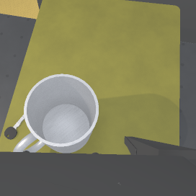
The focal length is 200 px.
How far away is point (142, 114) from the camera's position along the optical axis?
33.1 centimetres

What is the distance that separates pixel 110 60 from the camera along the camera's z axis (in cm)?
35.8

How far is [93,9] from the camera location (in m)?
0.39

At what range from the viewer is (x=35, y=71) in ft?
1.10

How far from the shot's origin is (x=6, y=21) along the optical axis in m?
0.36

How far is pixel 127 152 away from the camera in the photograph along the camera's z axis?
1.014 ft

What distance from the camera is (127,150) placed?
1.018 feet

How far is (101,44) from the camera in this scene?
36.6cm

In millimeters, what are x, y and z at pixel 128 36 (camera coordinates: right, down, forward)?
(54, -114, 378)

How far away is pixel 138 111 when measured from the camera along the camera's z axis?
0.33m
